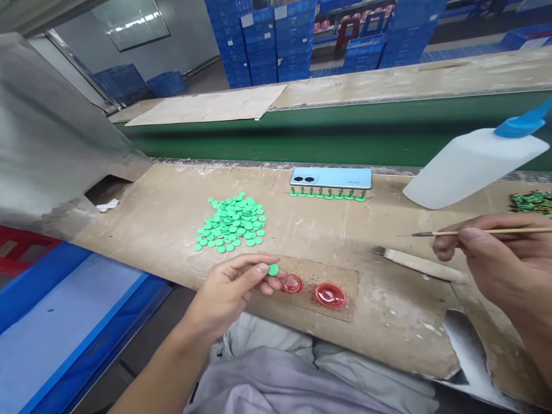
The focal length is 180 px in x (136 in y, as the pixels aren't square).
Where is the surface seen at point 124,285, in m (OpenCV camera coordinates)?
(-0.516, 0.357, 0.526)

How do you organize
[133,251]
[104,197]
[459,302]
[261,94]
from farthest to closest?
[261,94]
[104,197]
[133,251]
[459,302]

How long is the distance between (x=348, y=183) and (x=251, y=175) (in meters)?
0.23

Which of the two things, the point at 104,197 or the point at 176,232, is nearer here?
the point at 176,232

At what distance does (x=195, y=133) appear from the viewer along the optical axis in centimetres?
69.1

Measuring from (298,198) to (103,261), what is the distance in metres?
0.76

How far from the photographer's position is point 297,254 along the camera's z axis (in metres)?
0.33

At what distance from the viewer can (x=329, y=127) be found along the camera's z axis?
1.957 ft

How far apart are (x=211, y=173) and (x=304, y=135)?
1.079 feet

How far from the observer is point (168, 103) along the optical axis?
3.300 ft

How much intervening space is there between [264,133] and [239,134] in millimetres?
90

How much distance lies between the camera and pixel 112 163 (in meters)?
0.44

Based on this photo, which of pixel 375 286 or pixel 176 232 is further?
pixel 176 232

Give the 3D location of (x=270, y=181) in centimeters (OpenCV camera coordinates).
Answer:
(-1.6, -8.6, 45.8)

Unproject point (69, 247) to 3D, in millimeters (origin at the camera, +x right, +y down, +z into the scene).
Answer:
(-792, 206, 553)

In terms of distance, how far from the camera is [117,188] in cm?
51.7

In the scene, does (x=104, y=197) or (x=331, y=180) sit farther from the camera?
(x=104, y=197)

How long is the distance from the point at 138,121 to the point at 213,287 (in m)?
1.22

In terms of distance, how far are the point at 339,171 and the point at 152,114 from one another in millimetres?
1139

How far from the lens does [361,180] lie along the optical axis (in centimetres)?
42.7

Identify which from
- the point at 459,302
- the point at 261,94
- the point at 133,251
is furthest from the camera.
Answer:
the point at 261,94

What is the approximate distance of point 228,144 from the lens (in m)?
0.60

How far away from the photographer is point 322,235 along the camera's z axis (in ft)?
1.16
